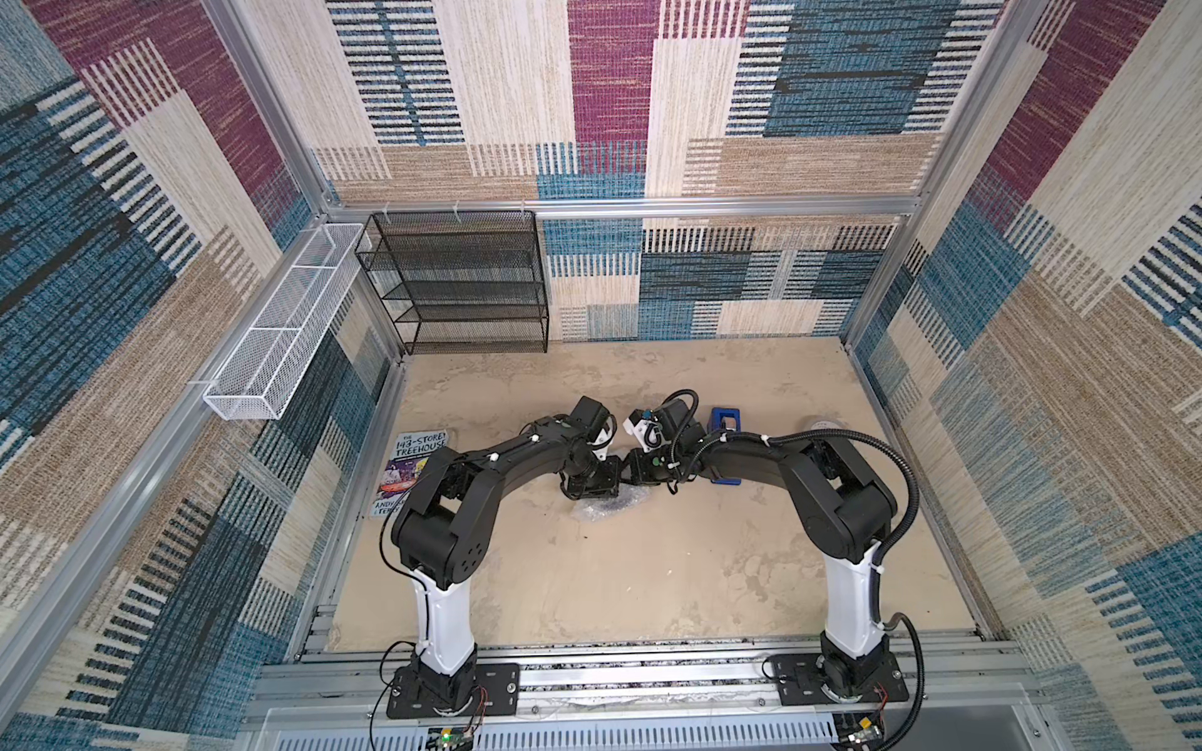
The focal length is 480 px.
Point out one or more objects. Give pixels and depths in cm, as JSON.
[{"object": "black mesh shelf rack", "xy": [471, 281], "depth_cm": 112.6}]
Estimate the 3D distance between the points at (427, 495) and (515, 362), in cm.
69.8
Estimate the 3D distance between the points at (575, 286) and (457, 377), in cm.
36.7
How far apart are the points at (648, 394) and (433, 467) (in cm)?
67.2
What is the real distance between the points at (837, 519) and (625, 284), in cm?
75.5
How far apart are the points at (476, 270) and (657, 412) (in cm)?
57.1
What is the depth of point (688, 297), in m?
1.173
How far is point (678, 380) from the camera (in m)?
1.162
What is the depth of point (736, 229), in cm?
103.0
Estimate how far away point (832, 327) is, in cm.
125.1
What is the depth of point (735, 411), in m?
1.018
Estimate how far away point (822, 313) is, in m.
1.214
